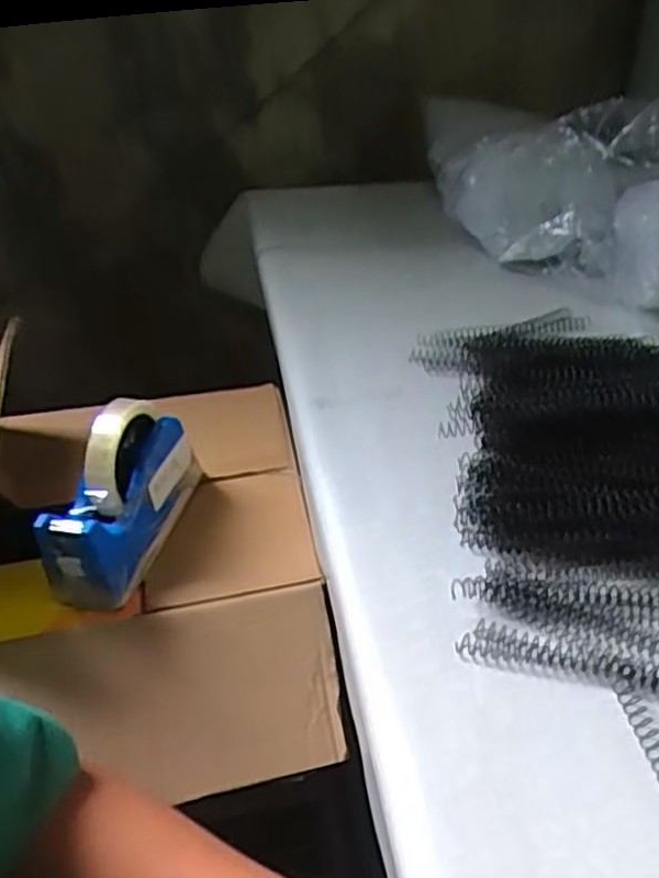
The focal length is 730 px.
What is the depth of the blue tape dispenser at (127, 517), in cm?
59.4
